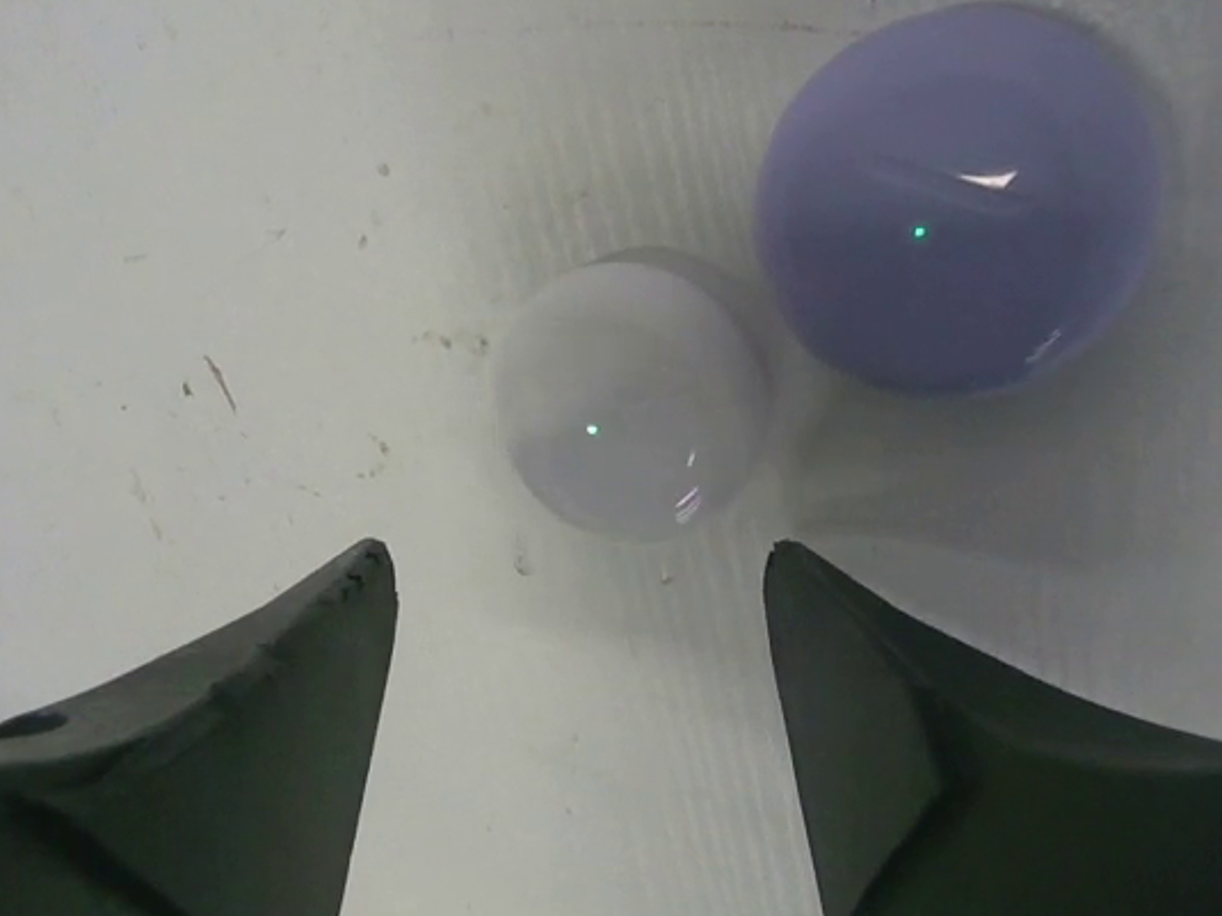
### Looking at the picture, what's the actual width of the purple puck, in inches? Number only.
1.9

### The purple puck is how far from the camera, in inches? Number only.
4.2

